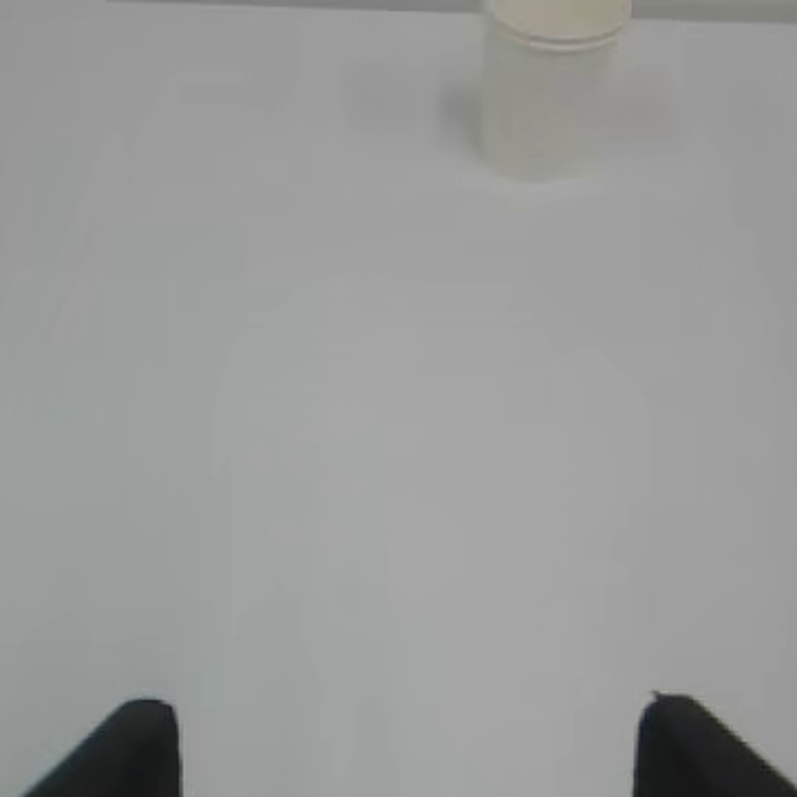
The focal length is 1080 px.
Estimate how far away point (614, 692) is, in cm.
38.6
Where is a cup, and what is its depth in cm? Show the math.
Position in the image: (553, 49)
Opposite edges: (483, 86), (602, 91)
Span in pixels = √((602 - 483)² + (91 - 86)²) = 119 px
True span ≈ 6.0 cm
Distance = focal length × true span / span in pixels = 1080 × 6.0 / 119 = 54.5 cm
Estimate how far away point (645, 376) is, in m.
0.486
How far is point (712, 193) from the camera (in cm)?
57.9
